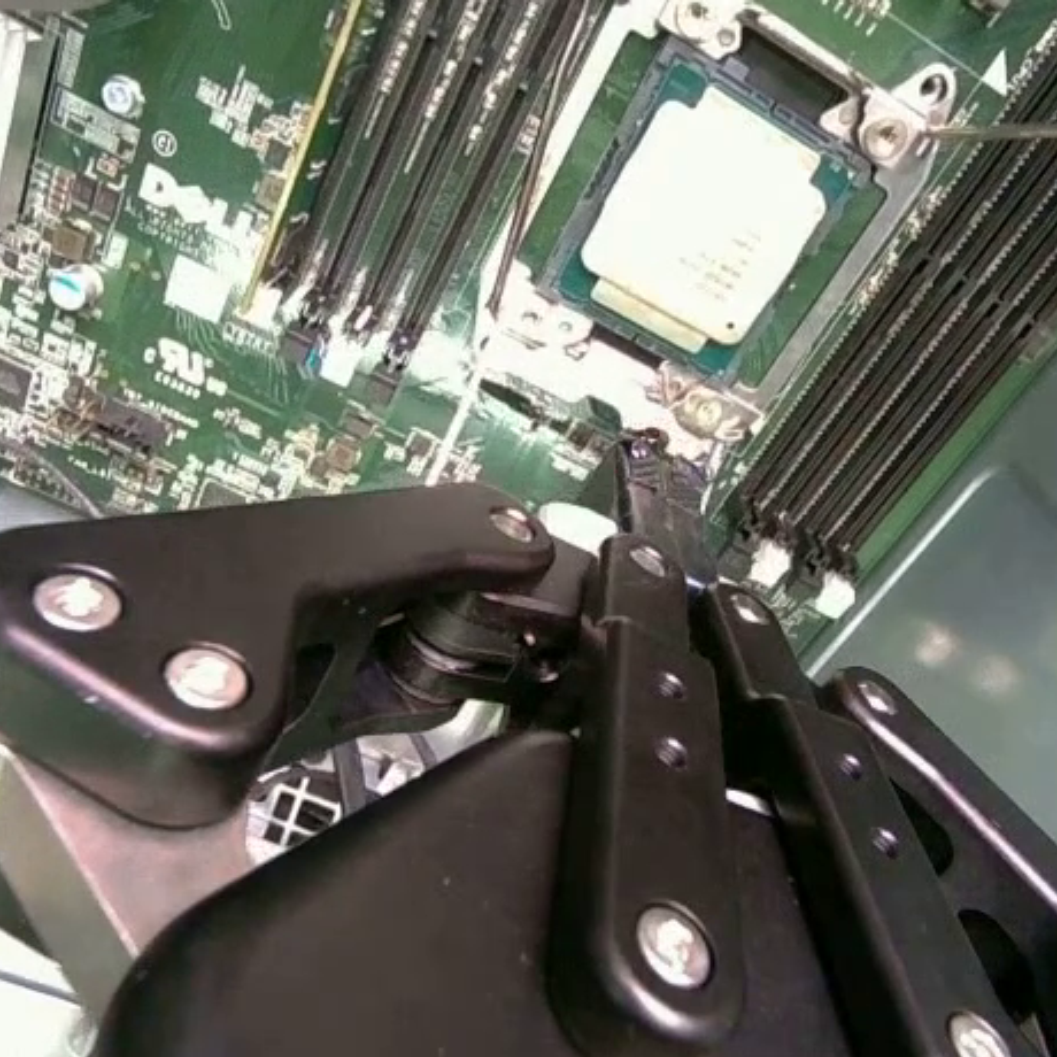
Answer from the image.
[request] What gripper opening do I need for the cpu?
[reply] 0.042 m
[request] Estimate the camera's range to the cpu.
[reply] 0.194 m
